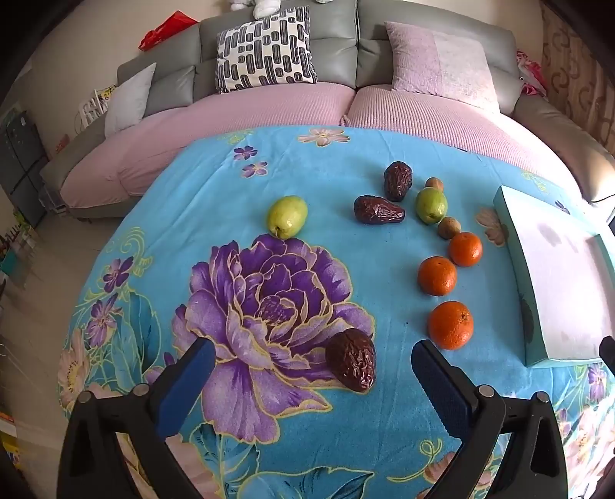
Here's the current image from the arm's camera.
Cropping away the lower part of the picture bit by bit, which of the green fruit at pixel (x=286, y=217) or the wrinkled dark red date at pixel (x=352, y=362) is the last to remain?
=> The green fruit
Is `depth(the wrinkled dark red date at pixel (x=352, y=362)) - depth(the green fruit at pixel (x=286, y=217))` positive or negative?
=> Negative
